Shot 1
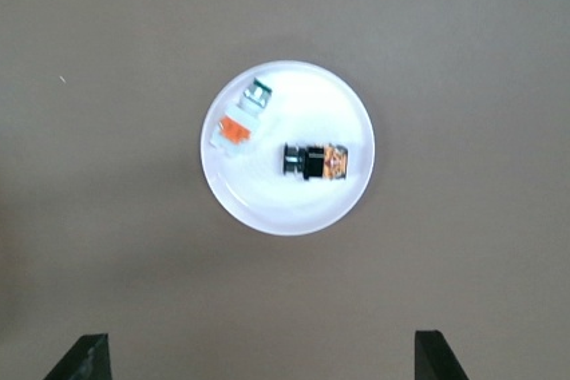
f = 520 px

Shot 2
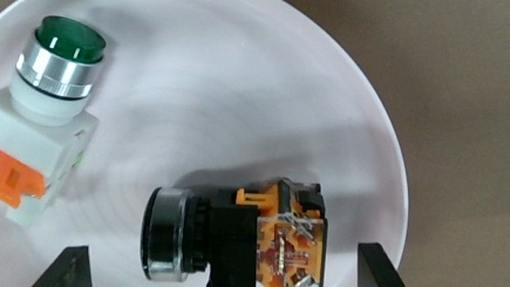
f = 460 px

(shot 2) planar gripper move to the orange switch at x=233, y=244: 0.4 centimeters to the right; 0.3 centimeters up.
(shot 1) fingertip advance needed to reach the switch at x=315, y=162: 38.5 centimeters.
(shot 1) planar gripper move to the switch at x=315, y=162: 3.4 centimeters to the right; 0.6 centimeters up.
